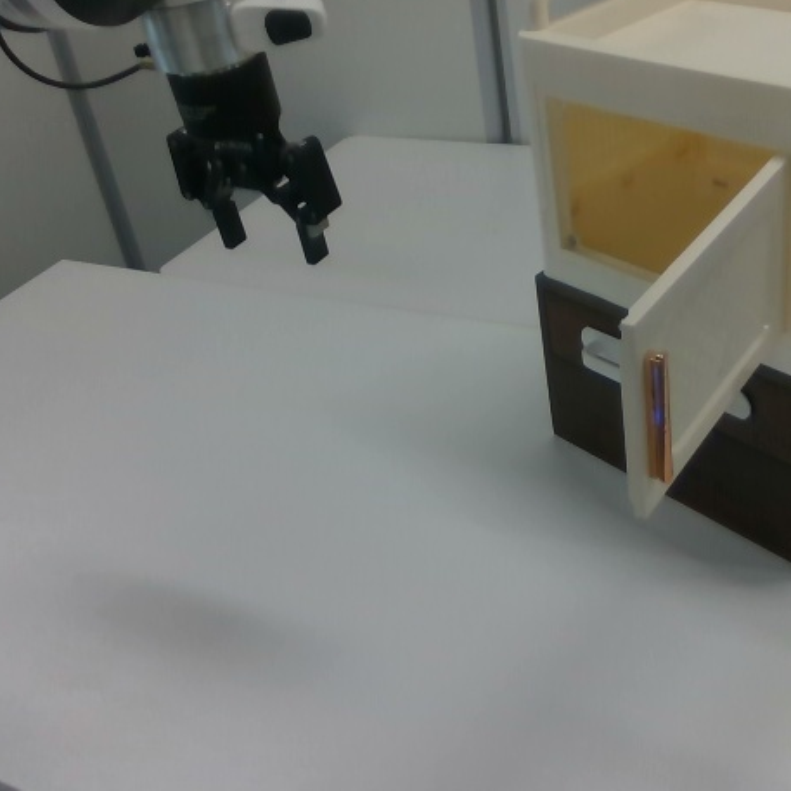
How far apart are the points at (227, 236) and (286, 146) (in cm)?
12.8
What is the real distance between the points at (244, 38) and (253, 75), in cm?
3.2
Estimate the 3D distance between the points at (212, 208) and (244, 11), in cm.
18.9
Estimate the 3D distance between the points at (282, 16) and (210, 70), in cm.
6.6
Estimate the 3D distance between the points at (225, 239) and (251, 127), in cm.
13.5
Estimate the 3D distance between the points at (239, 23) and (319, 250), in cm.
18.4
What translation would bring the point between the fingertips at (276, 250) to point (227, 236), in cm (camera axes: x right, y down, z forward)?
-4.3, -1.3, 0.9
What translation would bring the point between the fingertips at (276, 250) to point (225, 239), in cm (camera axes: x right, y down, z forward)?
-4.5, -1.0, 1.0
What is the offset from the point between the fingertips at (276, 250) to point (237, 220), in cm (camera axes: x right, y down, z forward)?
-3.6, -2.7, 1.6
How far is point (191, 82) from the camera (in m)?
0.78
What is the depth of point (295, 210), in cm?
82.2
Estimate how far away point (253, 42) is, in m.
0.75
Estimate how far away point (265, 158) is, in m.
0.81
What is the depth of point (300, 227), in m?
0.83
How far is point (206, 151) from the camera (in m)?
0.84
